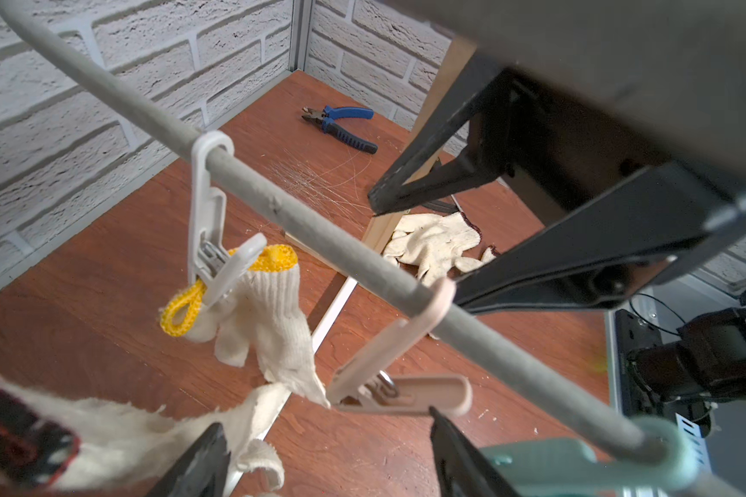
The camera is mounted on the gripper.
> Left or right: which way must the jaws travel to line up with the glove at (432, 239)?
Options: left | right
right
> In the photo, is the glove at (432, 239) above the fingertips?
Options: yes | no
yes
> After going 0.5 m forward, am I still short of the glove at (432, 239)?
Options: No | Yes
No
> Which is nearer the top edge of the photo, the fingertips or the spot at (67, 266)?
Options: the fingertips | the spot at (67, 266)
the spot at (67, 266)
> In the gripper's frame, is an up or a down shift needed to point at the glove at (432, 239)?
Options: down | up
down
